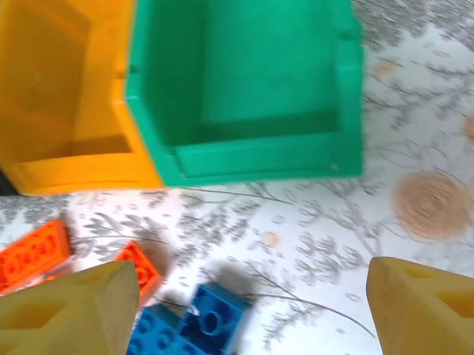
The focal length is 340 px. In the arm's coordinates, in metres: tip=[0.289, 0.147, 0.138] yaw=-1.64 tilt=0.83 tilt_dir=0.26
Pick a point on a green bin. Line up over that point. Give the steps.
Green bin: at (246, 48)
Spot straight below the gripper: (320, 266)
Error right in the image ≈ -0.040 m
Error up in the image ≈ 0.156 m
Image right, in the arm's axes = (cos(yaw), sin(yaw)) = (cos(-1.64), sin(-1.64)) = (-0.069, -0.998)
Image up, in the arm's axes = (-sin(yaw), cos(yaw)) = (0.998, -0.069)
Move = error right * image right + error up * image up = -0.040 * (-0.069, -0.998) + 0.156 * (0.998, -0.069) = (0.158, 0.029) m
New position = tip + move = (0.289, 0.147) + (0.158, 0.029) = (0.447, 0.176) m
Length of the move = sqrt(0.158^2 + 0.029^2) = 0.161 m
Already lined up (within 0.02 m)? 0.161 >= 0.02, so no
